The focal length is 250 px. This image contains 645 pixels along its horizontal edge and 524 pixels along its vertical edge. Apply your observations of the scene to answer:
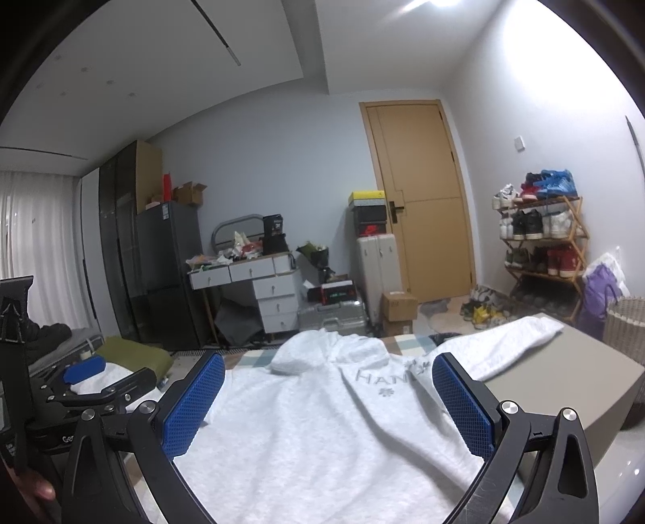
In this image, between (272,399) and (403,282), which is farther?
(403,282)

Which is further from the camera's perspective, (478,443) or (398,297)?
(398,297)

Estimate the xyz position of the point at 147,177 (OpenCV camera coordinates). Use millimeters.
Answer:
(-2126, -1182, 2151)

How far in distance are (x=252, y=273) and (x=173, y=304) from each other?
938mm

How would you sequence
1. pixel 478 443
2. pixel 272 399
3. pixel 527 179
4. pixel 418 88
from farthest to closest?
pixel 418 88
pixel 527 179
pixel 272 399
pixel 478 443

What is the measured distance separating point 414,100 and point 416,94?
0.106 metres

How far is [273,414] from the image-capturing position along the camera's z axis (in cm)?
44.7

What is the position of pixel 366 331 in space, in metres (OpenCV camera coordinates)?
(0.271, 0.387, 1.839)

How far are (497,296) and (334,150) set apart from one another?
2.090 meters

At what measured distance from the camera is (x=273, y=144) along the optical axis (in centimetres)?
233.8

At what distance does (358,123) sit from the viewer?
2274 mm

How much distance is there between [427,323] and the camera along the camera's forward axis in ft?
6.529

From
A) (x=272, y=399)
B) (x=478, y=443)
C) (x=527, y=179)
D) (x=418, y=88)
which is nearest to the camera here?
(x=478, y=443)

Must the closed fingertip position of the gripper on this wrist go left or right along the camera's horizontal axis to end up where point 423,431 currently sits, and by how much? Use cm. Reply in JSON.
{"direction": "right", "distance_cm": 16.0}

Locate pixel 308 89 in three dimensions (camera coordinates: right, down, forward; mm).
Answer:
(-237, -2136, 2211)

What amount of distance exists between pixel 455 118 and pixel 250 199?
97.66 inches

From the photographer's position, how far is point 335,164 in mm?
2351

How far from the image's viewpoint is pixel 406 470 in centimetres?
27.6

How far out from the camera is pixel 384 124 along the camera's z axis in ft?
7.420

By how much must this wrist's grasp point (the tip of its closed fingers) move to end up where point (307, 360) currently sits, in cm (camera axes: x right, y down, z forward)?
(-6.2, 18.1, 51.9)

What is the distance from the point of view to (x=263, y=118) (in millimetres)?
2283

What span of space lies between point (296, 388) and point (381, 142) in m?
2.511

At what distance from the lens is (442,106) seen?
7.150 feet

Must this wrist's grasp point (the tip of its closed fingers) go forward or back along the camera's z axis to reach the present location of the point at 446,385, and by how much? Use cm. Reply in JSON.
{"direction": "back", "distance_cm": 2.8}

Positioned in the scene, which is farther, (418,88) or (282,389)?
(418,88)

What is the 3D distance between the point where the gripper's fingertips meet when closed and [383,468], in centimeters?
30.6

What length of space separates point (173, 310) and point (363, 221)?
6.572 feet
